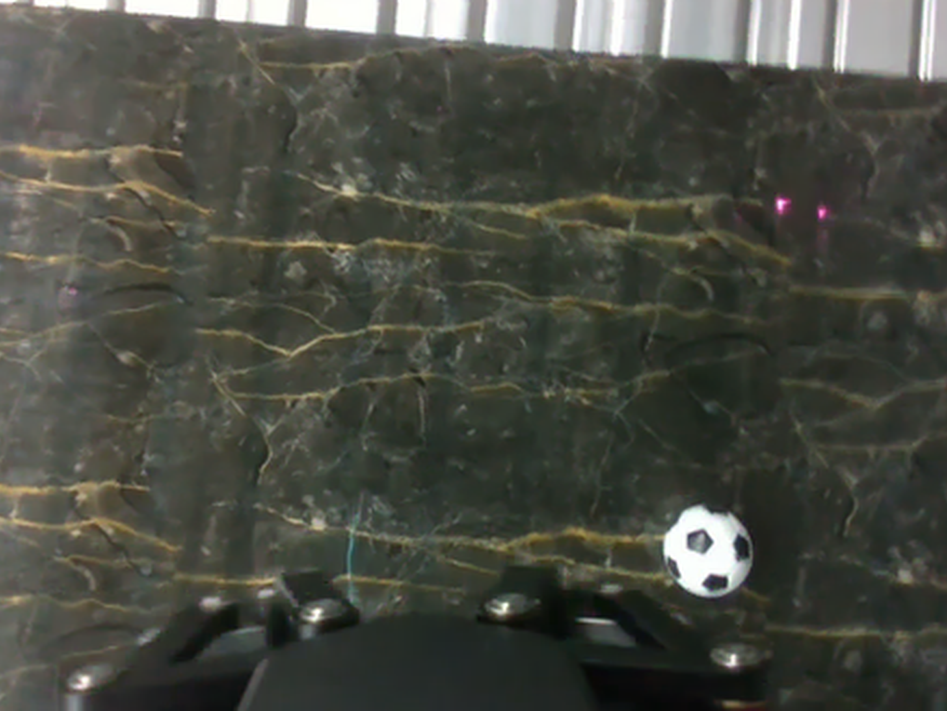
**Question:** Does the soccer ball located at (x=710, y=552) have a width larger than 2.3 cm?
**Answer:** yes

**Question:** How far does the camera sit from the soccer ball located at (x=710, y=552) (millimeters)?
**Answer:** around 398 mm

